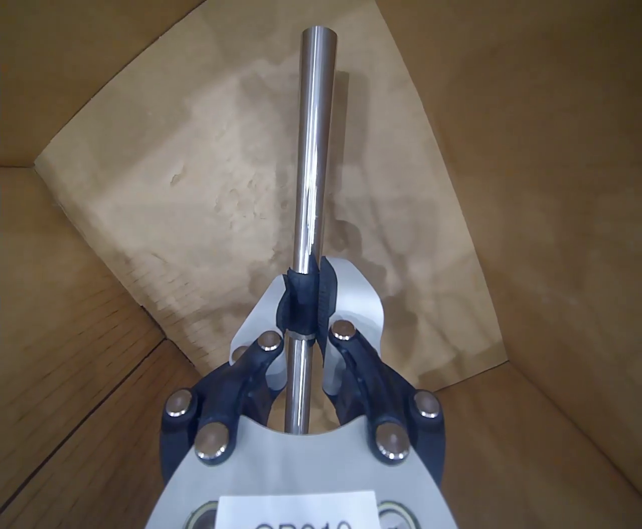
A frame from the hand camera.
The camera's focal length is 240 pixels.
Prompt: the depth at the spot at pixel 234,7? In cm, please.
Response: 11.4cm.

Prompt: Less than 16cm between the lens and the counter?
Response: Counter not found.

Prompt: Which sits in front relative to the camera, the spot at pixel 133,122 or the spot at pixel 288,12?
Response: The spot at pixel 288,12.

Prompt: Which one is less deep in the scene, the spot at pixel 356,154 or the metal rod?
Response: The metal rod.

